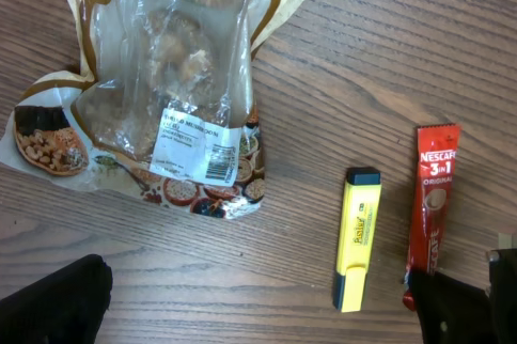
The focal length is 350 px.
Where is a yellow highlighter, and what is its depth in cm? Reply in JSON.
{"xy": [362, 184], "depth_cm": 23.8}
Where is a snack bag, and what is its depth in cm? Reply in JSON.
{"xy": [139, 126], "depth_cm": 18.6}
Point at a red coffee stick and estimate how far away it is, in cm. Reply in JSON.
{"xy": [438, 137], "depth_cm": 24.7}
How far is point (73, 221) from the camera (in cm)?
22.6
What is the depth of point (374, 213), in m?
0.248
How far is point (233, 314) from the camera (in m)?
0.272
